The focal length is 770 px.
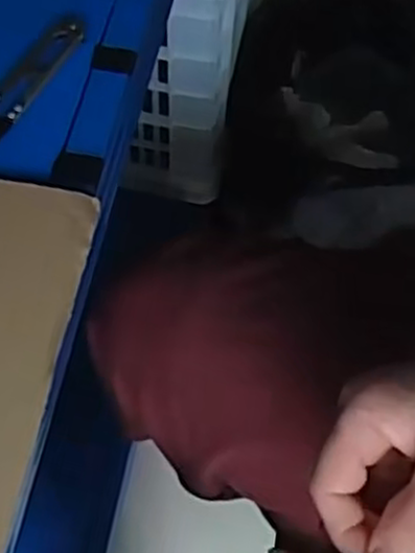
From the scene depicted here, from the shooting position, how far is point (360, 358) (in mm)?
424

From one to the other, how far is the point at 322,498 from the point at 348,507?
0.035ft

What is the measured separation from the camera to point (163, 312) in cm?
49.3

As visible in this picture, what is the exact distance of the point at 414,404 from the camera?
0.309 meters

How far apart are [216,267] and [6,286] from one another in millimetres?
164

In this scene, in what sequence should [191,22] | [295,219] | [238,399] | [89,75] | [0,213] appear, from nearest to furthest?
[0,213] → [89,75] → [238,399] → [191,22] → [295,219]

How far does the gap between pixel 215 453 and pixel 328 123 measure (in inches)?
23.33

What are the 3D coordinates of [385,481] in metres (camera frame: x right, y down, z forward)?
(0.075, 0.085, 0.348)

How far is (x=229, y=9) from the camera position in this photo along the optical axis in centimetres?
69.5

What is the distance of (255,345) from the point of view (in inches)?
17.85

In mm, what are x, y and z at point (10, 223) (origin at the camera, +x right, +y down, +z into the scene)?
(-93, -26, 365)

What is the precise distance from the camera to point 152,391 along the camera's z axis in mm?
495

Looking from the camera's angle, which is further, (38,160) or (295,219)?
(295,219)

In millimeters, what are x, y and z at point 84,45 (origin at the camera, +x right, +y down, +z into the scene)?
(-68, -127, 411)

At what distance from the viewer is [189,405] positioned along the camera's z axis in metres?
0.484

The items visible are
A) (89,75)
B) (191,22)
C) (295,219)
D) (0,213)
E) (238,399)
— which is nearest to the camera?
(0,213)

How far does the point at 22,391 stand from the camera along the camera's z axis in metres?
0.337

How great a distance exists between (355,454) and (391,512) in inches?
0.95

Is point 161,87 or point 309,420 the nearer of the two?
point 309,420

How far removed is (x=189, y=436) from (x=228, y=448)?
0.088 ft

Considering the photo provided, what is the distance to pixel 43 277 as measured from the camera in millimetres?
356

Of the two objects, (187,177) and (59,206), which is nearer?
(59,206)

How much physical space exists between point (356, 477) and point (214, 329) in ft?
0.532
